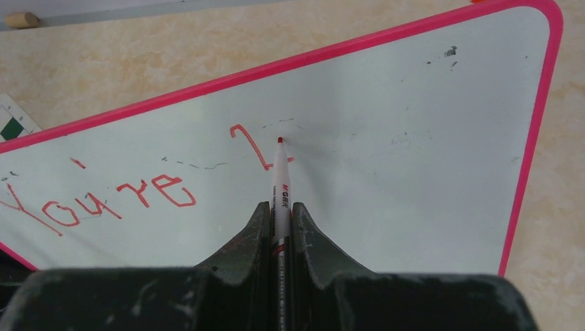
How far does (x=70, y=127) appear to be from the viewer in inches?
7.52

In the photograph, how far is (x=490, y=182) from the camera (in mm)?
211

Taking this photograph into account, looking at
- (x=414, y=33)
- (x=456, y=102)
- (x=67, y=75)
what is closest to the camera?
(x=414, y=33)

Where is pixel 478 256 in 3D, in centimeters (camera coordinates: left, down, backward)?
(-16.4, 8.0, -26.5)

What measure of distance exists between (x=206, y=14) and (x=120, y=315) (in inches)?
20.51

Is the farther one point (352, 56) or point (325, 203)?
point (325, 203)

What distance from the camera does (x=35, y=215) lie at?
0.235m

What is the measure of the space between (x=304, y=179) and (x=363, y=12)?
1.031 ft

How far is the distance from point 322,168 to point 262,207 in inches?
3.46

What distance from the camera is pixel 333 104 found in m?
0.178

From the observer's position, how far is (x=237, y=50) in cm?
44.9

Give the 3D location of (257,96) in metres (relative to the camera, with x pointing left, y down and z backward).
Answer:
(0.020, -0.040, -0.176)

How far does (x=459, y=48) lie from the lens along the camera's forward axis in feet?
0.515

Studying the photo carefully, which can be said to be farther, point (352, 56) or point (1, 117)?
point (1, 117)

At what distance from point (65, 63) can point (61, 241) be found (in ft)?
1.329

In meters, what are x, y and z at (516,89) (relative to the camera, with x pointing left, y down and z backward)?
(-0.127, -0.043, -0.170)

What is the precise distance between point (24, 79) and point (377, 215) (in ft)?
2.105

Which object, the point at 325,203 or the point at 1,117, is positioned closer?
the point at 325,203

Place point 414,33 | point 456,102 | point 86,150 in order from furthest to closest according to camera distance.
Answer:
point 86,150
point 456,102
point 414,33

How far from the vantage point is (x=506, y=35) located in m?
0.152

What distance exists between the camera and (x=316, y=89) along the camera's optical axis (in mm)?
173

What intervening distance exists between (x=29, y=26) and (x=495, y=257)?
2.616ft

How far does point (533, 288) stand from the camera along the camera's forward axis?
323mm
